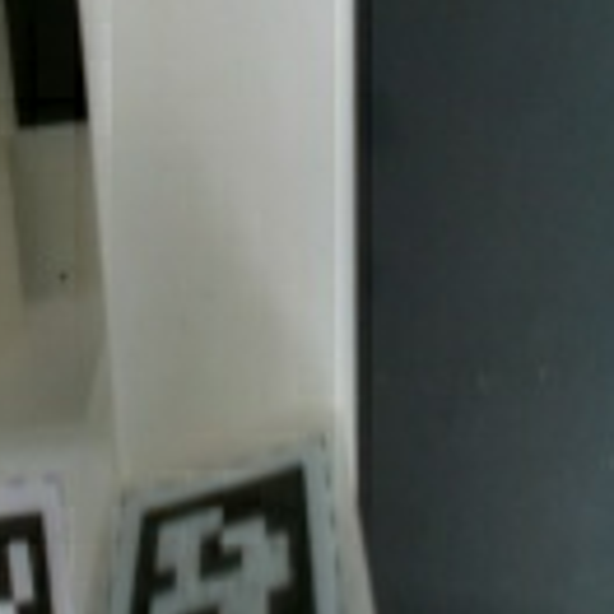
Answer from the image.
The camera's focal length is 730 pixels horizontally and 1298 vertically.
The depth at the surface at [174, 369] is 9 centimeters.
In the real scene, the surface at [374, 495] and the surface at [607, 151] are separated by 8 centimeters, point to point.
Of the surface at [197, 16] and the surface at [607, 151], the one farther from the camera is the surface at [607, 151].
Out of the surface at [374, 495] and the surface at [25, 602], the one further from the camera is the surface at [374, 495].
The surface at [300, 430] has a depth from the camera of 10 centimeters.
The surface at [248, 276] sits 9 centimeters from the camera.
